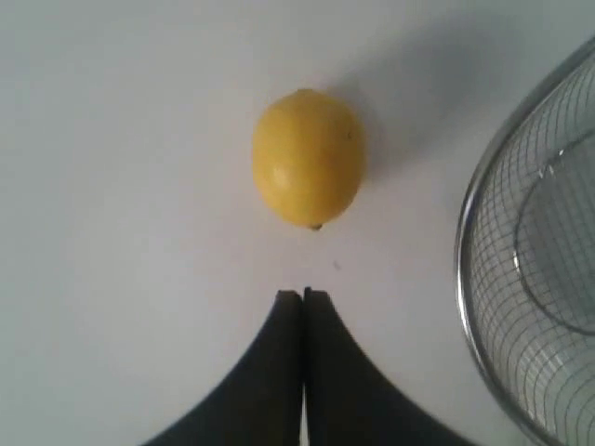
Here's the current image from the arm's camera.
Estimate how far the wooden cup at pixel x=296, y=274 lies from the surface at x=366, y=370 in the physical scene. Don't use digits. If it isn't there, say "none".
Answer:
none
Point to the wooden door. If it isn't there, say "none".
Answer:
none
